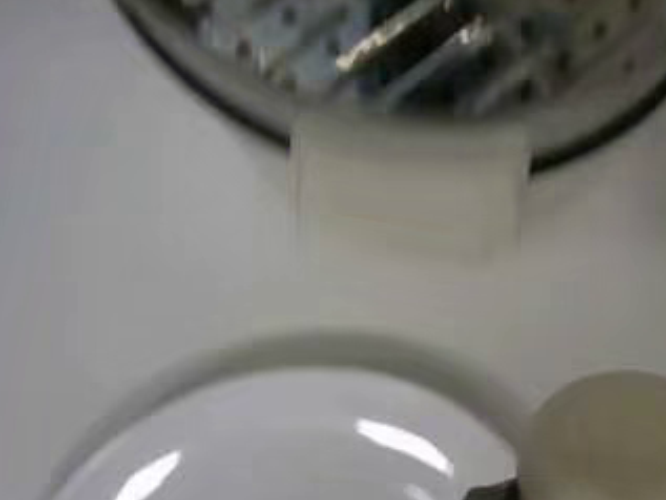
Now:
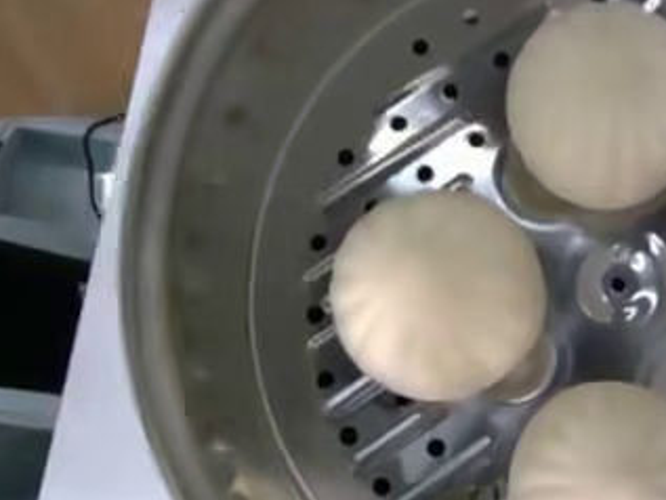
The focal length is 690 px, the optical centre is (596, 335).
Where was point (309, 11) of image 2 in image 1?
out of view
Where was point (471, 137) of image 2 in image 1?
out of view
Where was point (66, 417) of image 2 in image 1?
out of view
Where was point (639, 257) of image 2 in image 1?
out of view
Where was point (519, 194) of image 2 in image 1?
out of view
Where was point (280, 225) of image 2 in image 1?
out of view
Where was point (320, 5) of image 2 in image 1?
out of view
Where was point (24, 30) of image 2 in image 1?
out of view
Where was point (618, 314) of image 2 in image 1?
out of view
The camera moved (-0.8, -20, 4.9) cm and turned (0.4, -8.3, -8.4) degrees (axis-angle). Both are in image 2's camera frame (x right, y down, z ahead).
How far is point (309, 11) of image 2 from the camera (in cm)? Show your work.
Same point in image 1: out of view, so can't triangulate
Estimated depth ~ 23.9 cm
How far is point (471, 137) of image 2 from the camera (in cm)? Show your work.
Same point in image 1: out of view, so can't triangulate
Estimated depth ~ 28.2 cm
